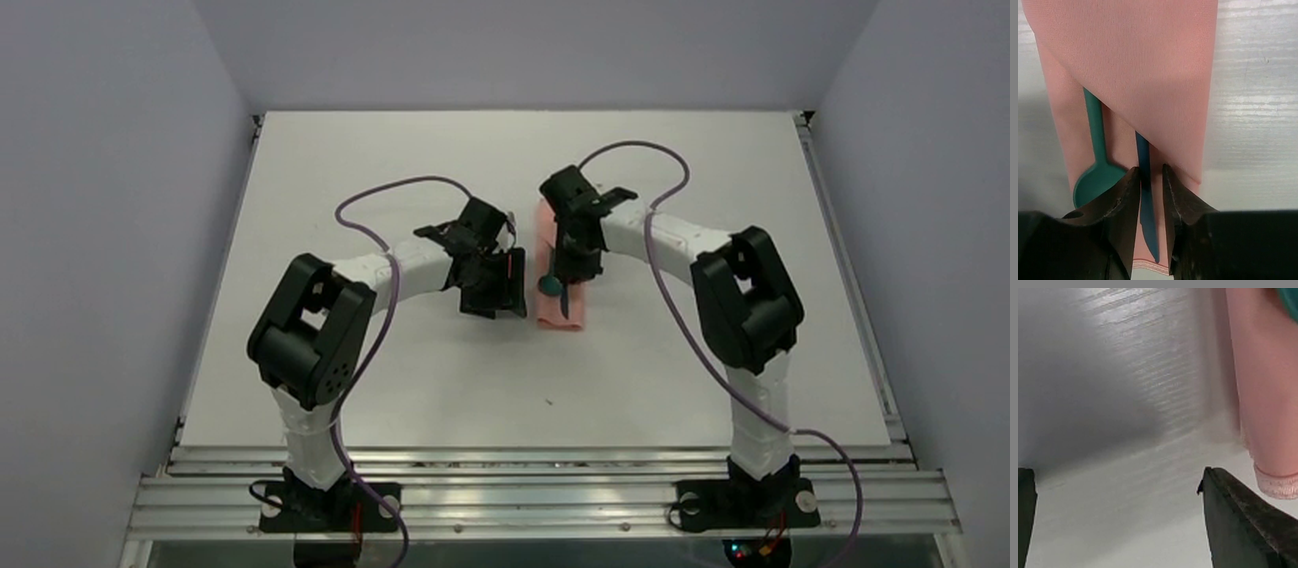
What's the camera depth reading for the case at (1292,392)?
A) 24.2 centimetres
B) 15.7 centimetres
B
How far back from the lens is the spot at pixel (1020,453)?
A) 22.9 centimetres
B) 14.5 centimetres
B
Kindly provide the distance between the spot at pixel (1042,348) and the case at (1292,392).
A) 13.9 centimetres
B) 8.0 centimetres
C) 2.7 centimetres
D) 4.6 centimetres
B
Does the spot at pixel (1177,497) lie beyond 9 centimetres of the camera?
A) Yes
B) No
A
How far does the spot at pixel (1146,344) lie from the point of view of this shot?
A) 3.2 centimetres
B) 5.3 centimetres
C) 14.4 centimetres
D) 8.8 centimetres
C
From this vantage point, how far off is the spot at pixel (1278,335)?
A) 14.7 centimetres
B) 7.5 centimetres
A
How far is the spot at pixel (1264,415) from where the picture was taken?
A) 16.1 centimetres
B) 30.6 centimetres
A
